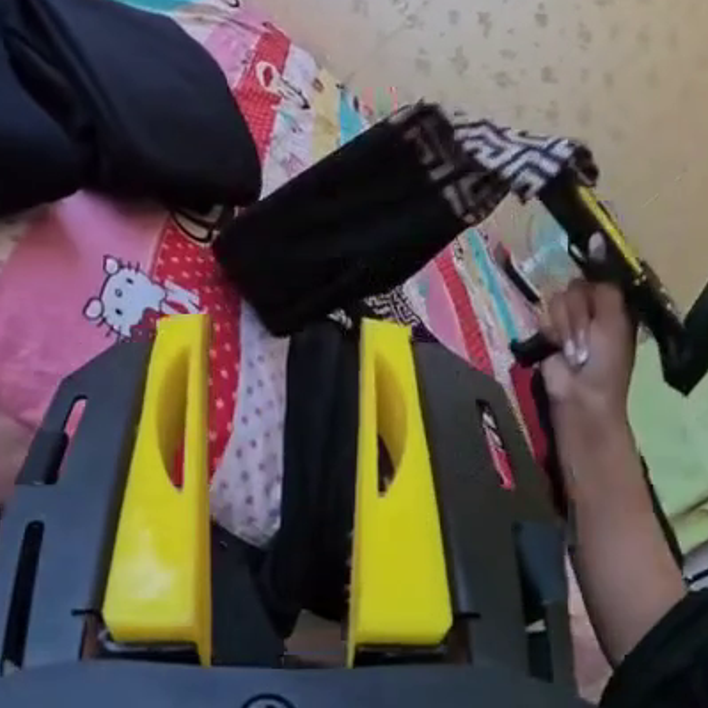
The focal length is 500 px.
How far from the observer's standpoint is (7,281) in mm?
364

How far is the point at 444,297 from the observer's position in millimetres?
1312

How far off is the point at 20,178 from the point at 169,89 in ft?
0.951

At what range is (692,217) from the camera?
239.4 cm

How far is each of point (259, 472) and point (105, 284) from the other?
9.57 inches

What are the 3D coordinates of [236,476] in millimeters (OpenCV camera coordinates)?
(-113, 121, 475)

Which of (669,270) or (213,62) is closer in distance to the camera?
(213,62)

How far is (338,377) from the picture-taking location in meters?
0.641

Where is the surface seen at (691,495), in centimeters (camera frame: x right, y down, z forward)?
(181.2, 75.6, 231.4)

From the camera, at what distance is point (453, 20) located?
5.778 feet

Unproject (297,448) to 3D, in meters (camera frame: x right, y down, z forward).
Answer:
(-0.060, 0.102, 0.533)

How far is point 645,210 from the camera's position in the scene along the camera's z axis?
7.780ft

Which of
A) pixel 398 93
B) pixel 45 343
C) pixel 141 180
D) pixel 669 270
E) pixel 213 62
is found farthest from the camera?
pixel 669 270

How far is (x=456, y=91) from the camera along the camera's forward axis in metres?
1.974

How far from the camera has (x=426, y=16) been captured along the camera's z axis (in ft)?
5.753

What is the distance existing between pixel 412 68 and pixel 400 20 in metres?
0.210

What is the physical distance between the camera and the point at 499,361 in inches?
52.86

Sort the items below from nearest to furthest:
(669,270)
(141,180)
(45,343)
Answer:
(45,343) → (141,180) → (669,270)

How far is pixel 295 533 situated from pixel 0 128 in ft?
1.566

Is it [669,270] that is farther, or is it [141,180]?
[669,270]

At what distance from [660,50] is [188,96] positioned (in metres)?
2.272

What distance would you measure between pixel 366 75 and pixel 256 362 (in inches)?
71.18

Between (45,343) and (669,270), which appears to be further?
(669,270)
